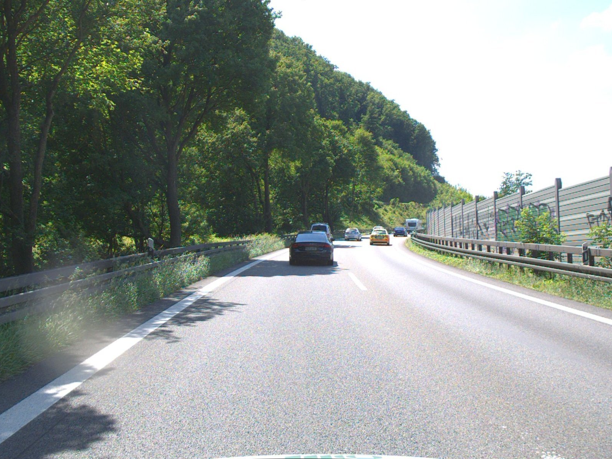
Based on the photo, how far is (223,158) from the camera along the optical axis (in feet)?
166

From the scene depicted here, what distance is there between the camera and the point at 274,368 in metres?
6.85

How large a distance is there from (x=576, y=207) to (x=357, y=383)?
54.3 feet

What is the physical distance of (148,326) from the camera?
31.4ft

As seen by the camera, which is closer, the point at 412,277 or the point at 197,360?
the point at 197,360

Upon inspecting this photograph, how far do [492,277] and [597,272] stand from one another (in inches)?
261

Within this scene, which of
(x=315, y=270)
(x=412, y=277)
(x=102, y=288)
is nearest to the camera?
(x=102, y=288)

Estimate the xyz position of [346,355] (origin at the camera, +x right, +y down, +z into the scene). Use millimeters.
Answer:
(491, 1461, 7524)

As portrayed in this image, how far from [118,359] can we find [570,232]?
694 inches

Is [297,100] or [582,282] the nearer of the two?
[582,282]

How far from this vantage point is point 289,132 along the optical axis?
184 feet

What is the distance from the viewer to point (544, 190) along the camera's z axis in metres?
23.2

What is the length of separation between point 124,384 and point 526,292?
12.7m

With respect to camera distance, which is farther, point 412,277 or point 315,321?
point 412,277

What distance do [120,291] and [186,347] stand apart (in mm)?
3158

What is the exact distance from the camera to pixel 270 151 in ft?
176

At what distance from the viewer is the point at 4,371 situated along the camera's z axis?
6.07 m

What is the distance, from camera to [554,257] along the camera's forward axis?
19955 mm

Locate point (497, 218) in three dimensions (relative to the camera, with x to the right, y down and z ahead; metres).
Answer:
(9.15, -0.48, 29.62)

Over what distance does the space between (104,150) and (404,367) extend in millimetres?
23250

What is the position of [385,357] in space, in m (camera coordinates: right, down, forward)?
(0.94, 1.45, 7.36)

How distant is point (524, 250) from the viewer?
2132cm

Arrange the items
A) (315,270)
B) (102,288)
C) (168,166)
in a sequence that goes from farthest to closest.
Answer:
(168,166) → (315,270) → (102,288)
